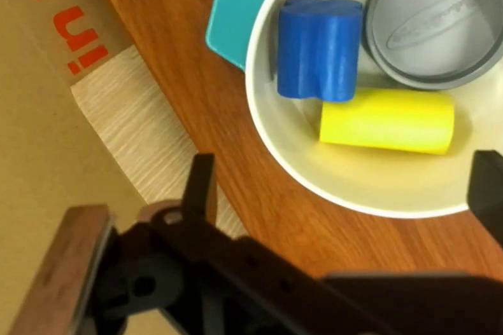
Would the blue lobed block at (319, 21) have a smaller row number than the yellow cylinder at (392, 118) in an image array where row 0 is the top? Yes
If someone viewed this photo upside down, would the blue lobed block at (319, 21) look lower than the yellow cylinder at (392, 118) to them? Yes
